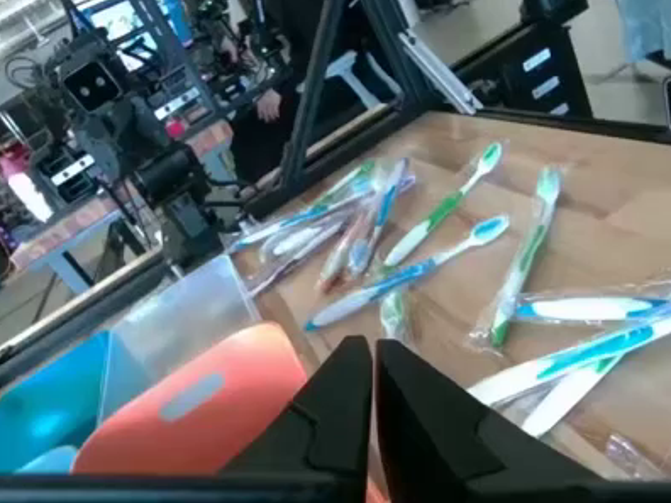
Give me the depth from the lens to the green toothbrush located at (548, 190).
Roughly 44 centimetres.
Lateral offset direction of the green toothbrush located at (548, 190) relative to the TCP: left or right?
Right.
